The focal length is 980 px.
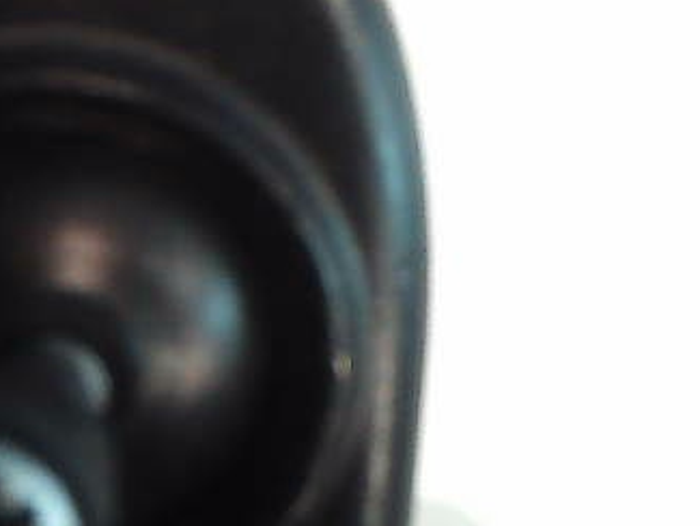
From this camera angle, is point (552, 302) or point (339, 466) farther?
point (552, 302)

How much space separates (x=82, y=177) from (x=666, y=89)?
5.8cm

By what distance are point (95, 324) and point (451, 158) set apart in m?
0.05

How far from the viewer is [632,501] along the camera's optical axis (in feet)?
0.34

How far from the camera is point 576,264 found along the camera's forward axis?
94 millimetres

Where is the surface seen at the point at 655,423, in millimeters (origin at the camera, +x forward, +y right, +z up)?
(101, 30, -16)

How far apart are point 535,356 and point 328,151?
5.1 cm

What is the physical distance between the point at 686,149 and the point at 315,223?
5.2 centimetres

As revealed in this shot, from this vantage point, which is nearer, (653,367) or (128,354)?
(128,354)

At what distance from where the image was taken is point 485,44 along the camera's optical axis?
0.286 ft

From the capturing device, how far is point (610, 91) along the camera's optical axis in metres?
0.09

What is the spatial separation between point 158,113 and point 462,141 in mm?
44

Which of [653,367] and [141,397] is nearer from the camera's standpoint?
[141,397]

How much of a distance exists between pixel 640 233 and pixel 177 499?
56 millimetres

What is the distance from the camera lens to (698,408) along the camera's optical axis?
101 mm

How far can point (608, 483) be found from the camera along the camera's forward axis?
0.10 metres

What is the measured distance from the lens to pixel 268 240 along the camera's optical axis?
0.171 ft

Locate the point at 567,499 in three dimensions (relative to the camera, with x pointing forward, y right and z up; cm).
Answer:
(10.2, 2.2, -2.4)

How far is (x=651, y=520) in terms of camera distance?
10.4cm

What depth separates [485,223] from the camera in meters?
0.09

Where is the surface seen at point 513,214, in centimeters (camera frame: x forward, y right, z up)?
(9.2, 1.5, 0.4)
